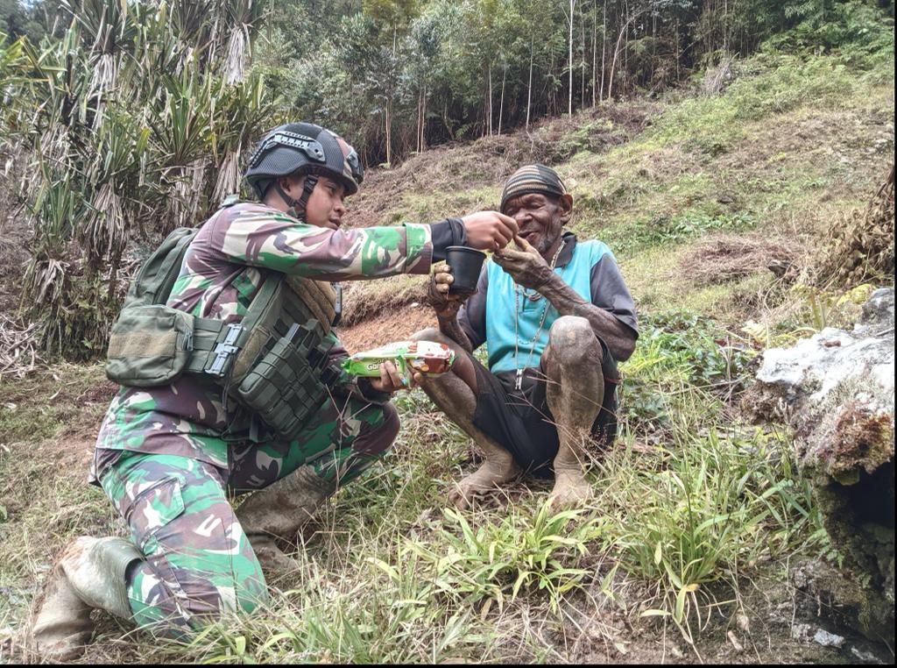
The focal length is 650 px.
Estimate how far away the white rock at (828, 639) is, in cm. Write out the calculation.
Opposite edges: (814, 632), (844, 643)
Actual size ≈ 8.3 cm
Apparent size = sqrt((844 - 814)^2 + (643 - 632)^2) = 32 px
Distance = focal length * actual size / apparent size = 650 * 8.3 / 32 = 168.6 cm
